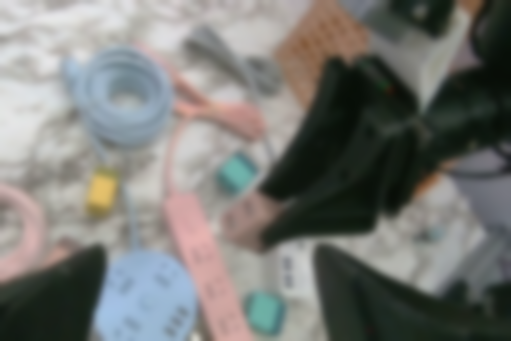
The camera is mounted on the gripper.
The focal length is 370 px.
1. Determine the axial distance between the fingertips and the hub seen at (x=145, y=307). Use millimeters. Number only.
77
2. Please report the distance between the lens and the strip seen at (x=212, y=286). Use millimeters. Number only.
409
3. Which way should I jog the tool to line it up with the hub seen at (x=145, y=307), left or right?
left
